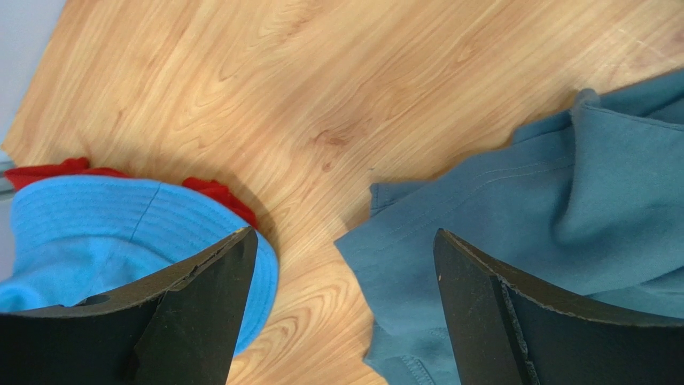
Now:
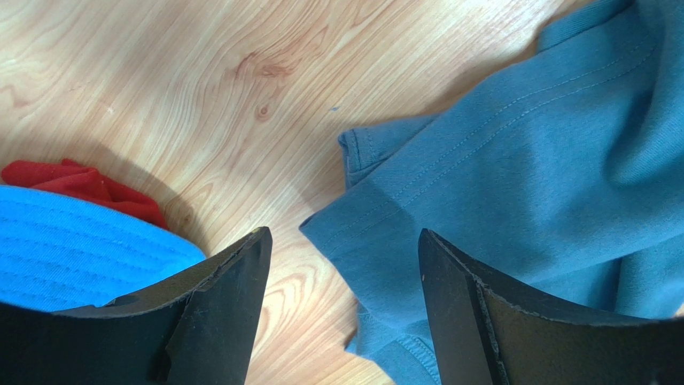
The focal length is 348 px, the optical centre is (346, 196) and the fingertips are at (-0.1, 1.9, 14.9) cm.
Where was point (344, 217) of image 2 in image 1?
[363, 239]
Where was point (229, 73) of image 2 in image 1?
[311, 140]
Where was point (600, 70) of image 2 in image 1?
[553, 161]
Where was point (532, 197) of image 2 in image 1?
[489, 240]
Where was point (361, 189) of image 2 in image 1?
[376, 220]
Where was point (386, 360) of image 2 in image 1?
[391, 375]
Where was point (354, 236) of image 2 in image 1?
[369, 255]
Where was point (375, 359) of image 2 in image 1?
[383, 371]
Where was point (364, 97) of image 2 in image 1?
[391, 163]
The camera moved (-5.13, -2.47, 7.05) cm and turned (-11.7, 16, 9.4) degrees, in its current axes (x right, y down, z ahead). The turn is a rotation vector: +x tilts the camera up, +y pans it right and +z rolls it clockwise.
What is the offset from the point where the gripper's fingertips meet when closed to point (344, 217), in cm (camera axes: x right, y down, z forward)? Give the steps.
Match in image 1: (363, 239)
Lens distortion: small
Without the rotation = (363, 239) rotated by (11.7, -16, -9.4) degrees = (266, 172)
Parallax in x = 266 - 344 = -78 px
Pixels from centre = 266 - 346 = -80 px
Depth = (focal length × move right - pixels from centre × move ahead) / parallax = (348 × (-5.13) - (-80) × 7.05) / (-78) = (-1785.24 - (-564)) / (-78) = -1221.24 / (-78) = 15.7 cm
Right of the camera = (x - centre x) × depth / focal length = (344 - 346) × 15.7 / 348 = -0.1 cm
Down from the camera = (y - centre y) × depth / focal length = (217 - 196) × 15.7 / 348 = 0.9 cm
From the fingertips = (right, down, depth) - fingertips = (-0.1, 0.9, 15.7) - (-0.1, 1.9, 14.9) = (0.0, -1.0, 0.8) cm
Between the fingers? maybe
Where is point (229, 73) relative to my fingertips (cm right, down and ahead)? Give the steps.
Match in image 1: (311, 140)
Lens distortion: small
Without the rotation = (311, 140) rotated by (11.7, -16, -9.4) degrees = (185, 72)
Parallax in x = 185 - 229 = -44 px
Pixels from centre = 185 - 346 = -161 px
Depth = (focal length × move right - pixels from centre × move ahead) / parallax = (348 × (-5.13) - (-161) × 7.05) / (-44) = (-1785.24 - (-1135.05)) / (-44) = -650.19 / (-44) = 14.8 cm
Right of the camera = (x - centre x) × depth / focal length = (229 - 346) × 14.8 / 348 = -5.0 cm
Down from the camera = (y - centre y) × depth / focal length = (73 - 196) × 14.8 / 348 = -5.2 cm
From the fingertips = (right, down, depth) - fingertips = (-5.0, -5.2, 14.8) - (-0.1, 1.9, 14.9) = (-4.9, -7.1, -0.1) cm
Between the fingers? no
